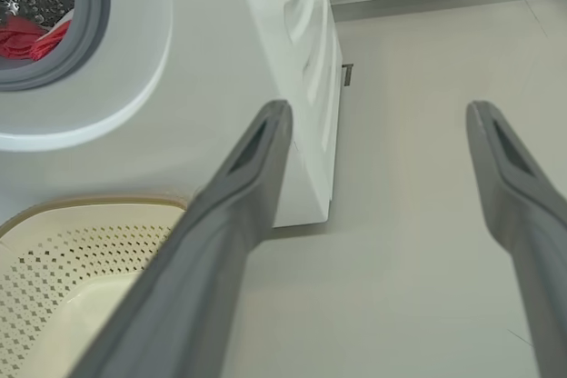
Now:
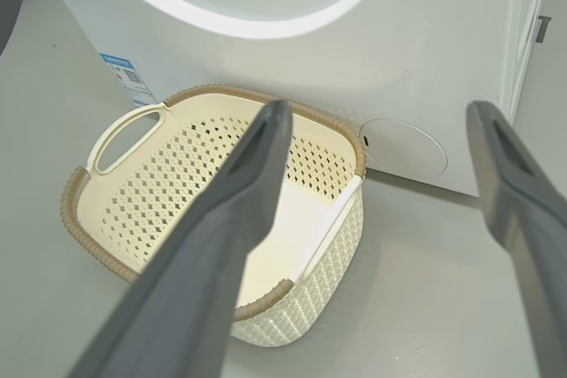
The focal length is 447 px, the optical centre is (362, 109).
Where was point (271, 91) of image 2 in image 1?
[99, 191]
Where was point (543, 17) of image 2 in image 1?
[347, 65]
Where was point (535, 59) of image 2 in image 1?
[346, 99]
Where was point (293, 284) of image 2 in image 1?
hidden
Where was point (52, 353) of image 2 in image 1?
out of view
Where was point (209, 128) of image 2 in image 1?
[48, 248]
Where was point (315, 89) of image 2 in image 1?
[145, 176]
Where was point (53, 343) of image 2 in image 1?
out of view
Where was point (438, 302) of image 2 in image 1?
[304, 325]
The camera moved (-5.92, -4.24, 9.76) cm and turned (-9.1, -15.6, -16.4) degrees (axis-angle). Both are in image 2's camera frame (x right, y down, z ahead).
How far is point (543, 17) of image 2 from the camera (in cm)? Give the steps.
In image 1: (347, 65)
Lens distortion: small
Corrected for the turn = (347, 65) rotated by (9.1, 15.6, 16.4) degrees = (495, 5)
Shift in x = 495 - 543 = -48 px
Pixels from centre = 495 - 362 = 133 px
Depth = (focal length * move right - pixels from centre * move ahead) / shift = (447 * (-5.92) - 133 * 9.76) / (-48) = (-2646.24 - 1298.08) / (-48) = -3944.32 / (-48) = 82.2 cm
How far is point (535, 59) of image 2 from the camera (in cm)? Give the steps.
In image 1: (346, 99)
Lens distortion: small
Corrected for the turn = (346, 99) rotated by (9.1, 15.6, 16.4) degrees = (483, 40)
Shift in x = 483 - 535 = -52 px
Pixels from centre = 483 - 362 = 121 px
Depth = (focal length * move right - pixels from centre * move ahead) / shift = (447 * (-5.92) - 121 * 9.76) / (-52) = (-2646.24 - 1180.96) / (-52) = -3827.2 / (-52) = 73.6 cm
